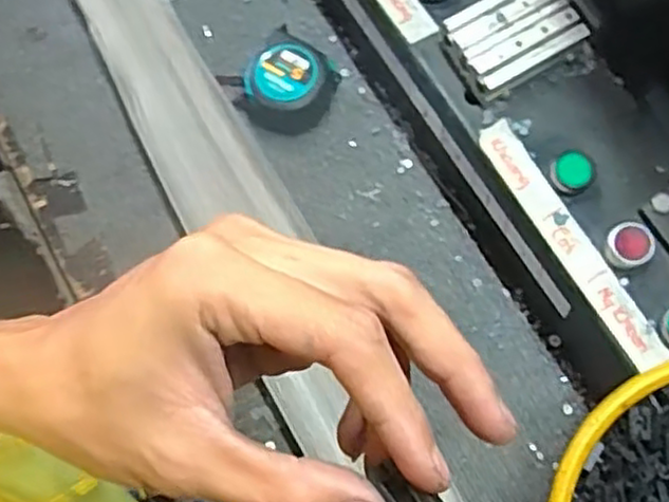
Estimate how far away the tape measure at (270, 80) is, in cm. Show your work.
Edge pixels: (246, 115), (325, 55)
Actual size ~ 7.7 cm
Apparent size = sqrt((325 - 246)**2 + (115 - 55)**2) = 99 px
Focal length ~ 750 px
Depth = focal length * actual size / apparent size = 750 * 7.7 / 99 = 58.3 cm
